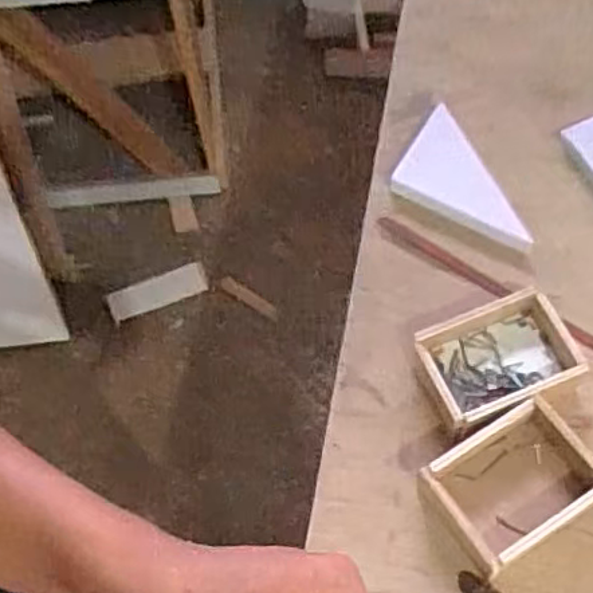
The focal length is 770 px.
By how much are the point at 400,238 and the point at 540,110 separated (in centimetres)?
20.5

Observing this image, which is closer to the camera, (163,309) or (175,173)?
(163,309)

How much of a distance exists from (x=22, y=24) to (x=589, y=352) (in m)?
1.237

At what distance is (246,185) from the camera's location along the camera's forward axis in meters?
1.803

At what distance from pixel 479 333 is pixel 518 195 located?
0.177 m

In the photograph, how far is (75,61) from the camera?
1.647m

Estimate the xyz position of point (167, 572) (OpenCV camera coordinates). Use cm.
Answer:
(-5.0, 10.6, 28.9)

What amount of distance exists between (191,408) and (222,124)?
61.1 centimetres

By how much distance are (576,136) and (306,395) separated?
0.914 metres

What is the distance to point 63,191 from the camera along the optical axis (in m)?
1.802

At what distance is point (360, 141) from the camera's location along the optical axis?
182.4cm

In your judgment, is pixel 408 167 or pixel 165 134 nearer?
pixel 408 167

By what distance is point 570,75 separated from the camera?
2.740ft

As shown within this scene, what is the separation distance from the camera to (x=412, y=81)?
2.866 feet

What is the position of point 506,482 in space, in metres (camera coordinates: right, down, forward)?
(0.179, 0.157, 0.626)

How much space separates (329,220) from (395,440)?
1.124 metres

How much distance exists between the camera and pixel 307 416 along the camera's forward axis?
1.615 m

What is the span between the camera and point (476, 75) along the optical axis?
2.831 ft

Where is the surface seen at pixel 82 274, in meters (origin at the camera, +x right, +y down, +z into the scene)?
(-0.424, -0.029, 1.664)

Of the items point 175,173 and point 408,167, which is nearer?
point 408,167

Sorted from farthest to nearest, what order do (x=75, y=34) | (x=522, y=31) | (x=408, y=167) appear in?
(x=75, y=34) > (x=522, y=31) > (x=408, y=167)

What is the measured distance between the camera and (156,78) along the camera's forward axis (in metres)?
1.728

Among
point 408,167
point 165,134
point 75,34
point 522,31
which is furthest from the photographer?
point 165,134
